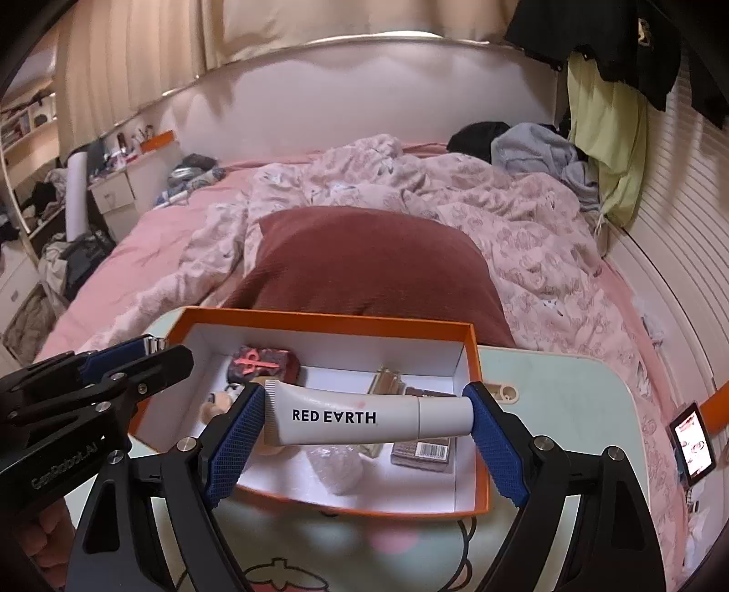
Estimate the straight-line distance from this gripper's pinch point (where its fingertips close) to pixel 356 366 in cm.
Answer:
10.3

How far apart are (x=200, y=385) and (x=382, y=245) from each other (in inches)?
9.05

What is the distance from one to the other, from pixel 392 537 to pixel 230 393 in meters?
0.163

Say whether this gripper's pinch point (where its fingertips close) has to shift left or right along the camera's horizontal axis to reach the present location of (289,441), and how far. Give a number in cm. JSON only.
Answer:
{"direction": "left", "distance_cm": 3.1}

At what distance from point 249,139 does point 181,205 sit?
0.455 metres

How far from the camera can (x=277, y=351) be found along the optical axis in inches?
9.00

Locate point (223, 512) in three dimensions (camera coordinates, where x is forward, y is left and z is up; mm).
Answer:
(150, 106, -153)

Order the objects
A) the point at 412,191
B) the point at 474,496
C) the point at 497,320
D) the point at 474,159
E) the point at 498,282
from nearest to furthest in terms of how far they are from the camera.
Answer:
the point at 474,496, the point at 497,320, the point at 498,282, the point at 412,191, the point at 474,159

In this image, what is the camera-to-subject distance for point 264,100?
0.950 meters

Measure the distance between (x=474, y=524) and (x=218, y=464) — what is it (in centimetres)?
17.4

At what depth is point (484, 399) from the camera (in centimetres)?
9.4

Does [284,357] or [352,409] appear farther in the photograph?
[284,357]

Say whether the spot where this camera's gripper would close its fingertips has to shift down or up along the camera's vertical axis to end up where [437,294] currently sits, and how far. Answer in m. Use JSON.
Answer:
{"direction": "up", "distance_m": 0.050}

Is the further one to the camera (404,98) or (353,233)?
(404,98)

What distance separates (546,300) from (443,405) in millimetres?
418

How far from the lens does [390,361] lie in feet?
0.726

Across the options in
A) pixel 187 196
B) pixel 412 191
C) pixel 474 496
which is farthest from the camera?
pixel 187 196

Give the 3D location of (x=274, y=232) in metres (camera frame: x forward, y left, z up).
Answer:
(0.389, 0.133, 0.115)

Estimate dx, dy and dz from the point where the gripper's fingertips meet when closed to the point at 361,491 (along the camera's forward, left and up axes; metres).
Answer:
(0.037, 0.003, -0.090)

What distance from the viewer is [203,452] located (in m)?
0.065

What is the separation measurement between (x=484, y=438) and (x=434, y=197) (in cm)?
66.8

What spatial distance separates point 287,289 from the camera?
290 millimetres

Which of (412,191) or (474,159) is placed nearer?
(412,191)

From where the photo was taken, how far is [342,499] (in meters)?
0.163

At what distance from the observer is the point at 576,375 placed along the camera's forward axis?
21.2cm

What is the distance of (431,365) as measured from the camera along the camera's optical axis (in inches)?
8.56

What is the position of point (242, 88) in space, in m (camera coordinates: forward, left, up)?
(0.897, 0.559, 1.018)
